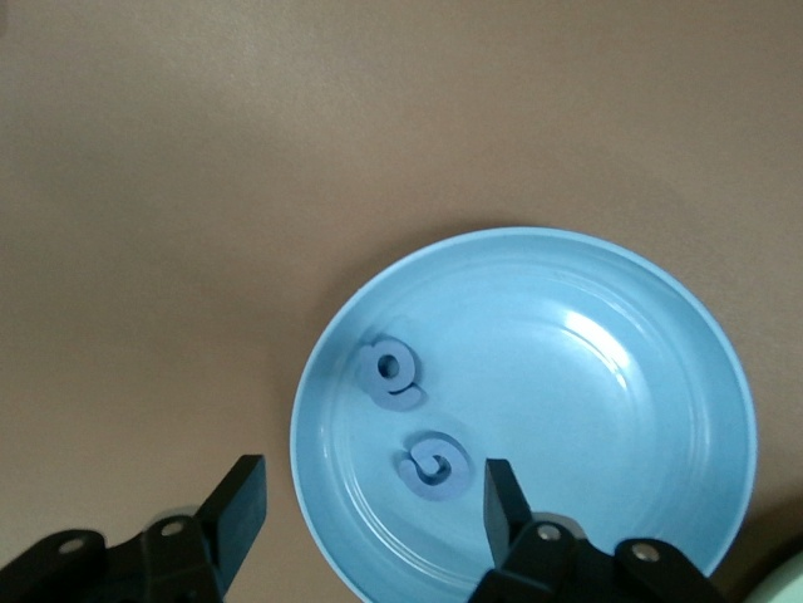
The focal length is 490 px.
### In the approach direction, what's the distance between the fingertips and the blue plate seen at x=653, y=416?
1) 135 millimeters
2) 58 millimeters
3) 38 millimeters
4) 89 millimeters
2

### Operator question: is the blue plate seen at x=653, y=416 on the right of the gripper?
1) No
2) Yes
2

